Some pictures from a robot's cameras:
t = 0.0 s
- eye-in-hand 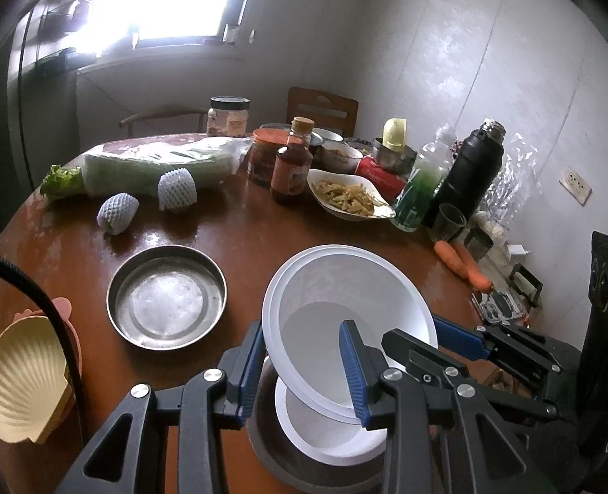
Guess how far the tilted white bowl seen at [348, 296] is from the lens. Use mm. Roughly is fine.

approximately 176 mm

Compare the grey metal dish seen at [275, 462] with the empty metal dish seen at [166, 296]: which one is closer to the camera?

the grey metal dish

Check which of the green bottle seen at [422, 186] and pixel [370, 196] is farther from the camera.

pixel [370, 196]

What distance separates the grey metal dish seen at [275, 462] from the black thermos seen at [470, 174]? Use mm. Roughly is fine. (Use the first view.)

approximately 559 mm

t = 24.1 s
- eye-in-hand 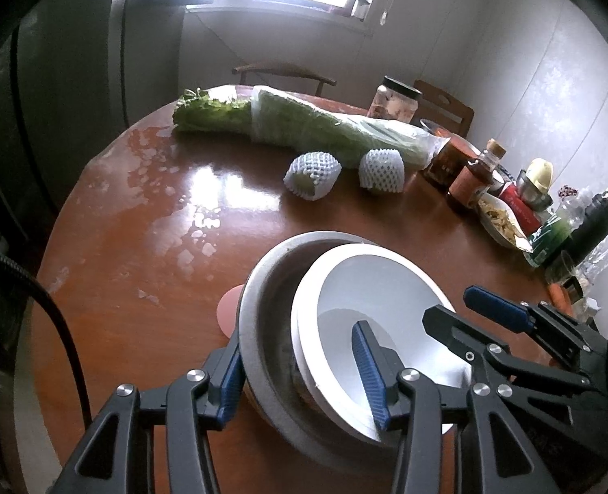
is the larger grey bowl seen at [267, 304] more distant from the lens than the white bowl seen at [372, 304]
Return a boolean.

false

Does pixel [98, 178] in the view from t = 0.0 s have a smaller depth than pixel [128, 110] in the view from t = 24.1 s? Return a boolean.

true

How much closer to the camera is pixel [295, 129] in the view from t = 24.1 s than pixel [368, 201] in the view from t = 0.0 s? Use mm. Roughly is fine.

188 mm

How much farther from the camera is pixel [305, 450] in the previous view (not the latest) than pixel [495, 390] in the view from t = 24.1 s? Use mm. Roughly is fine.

63 mm

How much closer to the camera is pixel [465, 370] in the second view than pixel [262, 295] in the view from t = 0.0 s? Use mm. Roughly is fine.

185 mm

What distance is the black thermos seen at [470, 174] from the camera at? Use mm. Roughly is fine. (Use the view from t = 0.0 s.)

approximately 419 mm

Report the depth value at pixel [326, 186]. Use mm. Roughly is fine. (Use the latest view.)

approximately 277 mm

